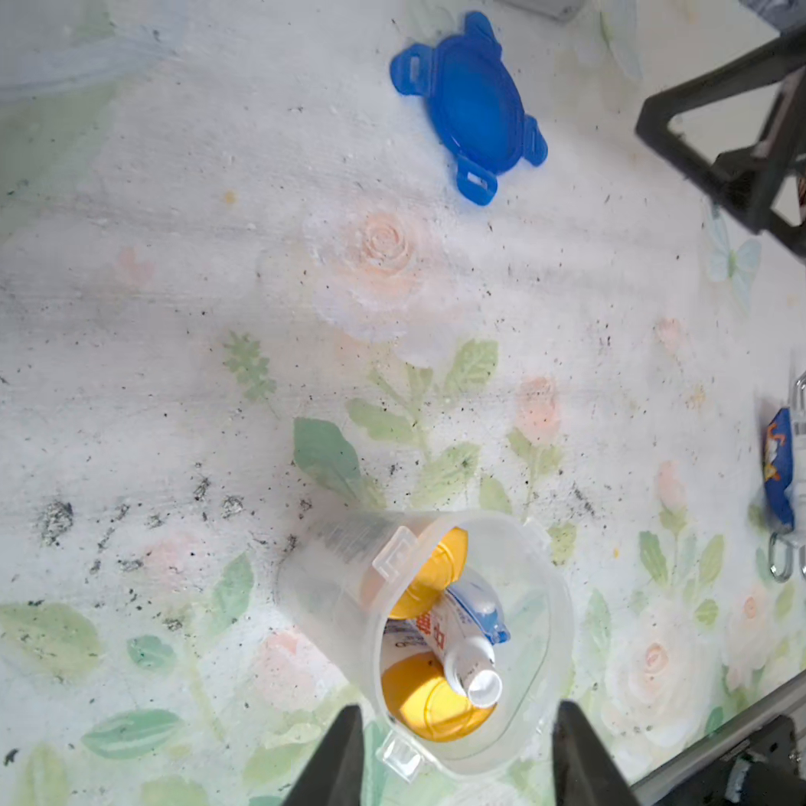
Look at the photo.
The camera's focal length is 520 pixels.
For the fingertips to be even with the tube near (464, 643), the arm must advance 5.7 cm.
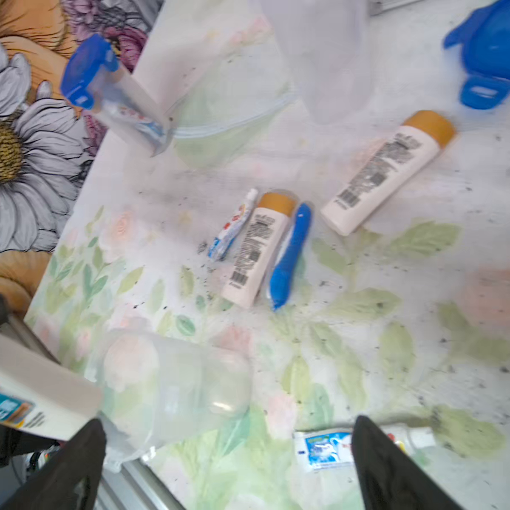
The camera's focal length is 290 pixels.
For the fingertips to be even with the toothpaste tube near (324, 450), the arm must advance 8.3 cm.
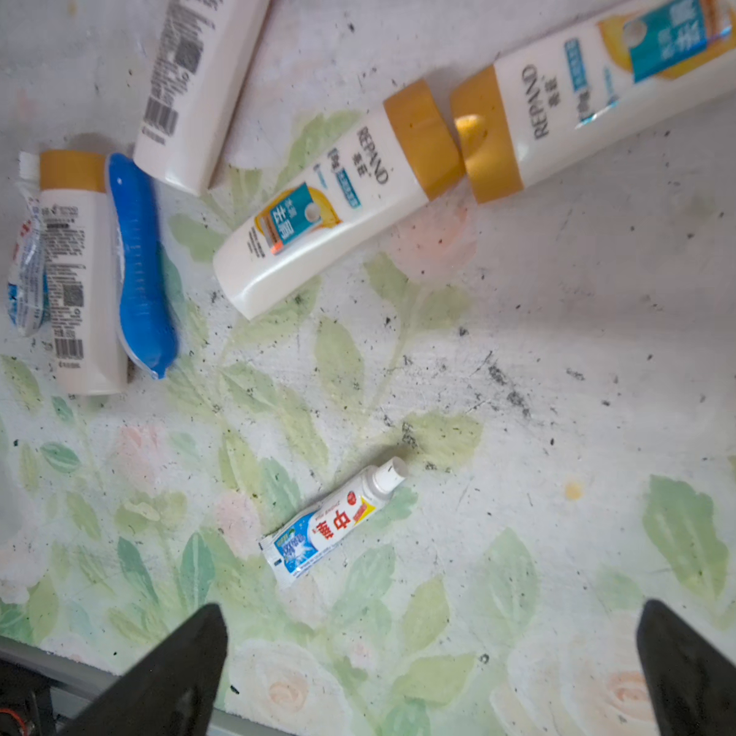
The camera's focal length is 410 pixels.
For the fingertips to be even with the loose tube near (329, 528), the arm must advance 9.1 cm.
